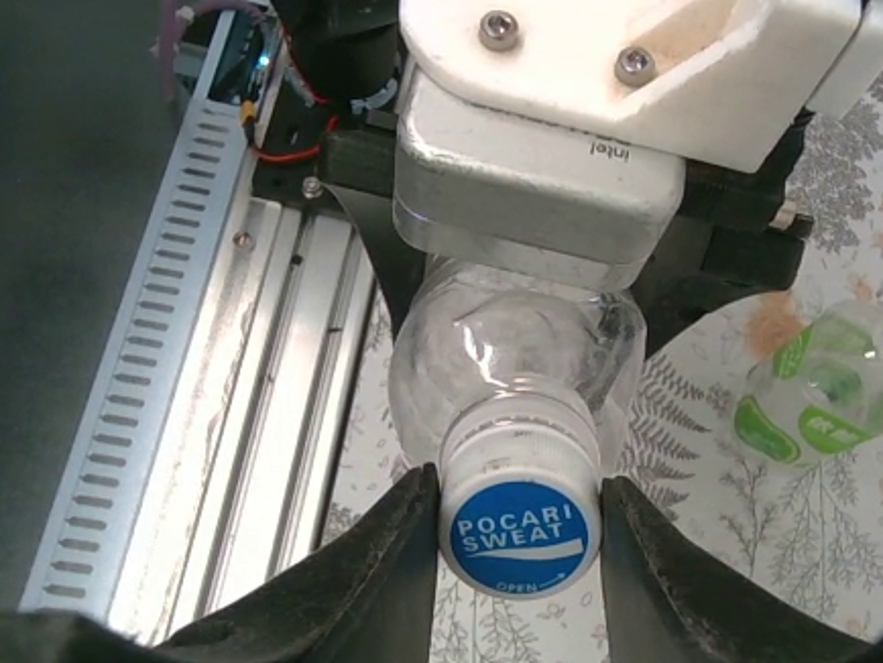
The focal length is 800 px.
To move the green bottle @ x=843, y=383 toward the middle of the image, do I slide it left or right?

left

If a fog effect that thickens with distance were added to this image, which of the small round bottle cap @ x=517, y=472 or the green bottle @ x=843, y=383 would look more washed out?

the green bottle

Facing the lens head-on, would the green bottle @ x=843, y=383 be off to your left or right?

left

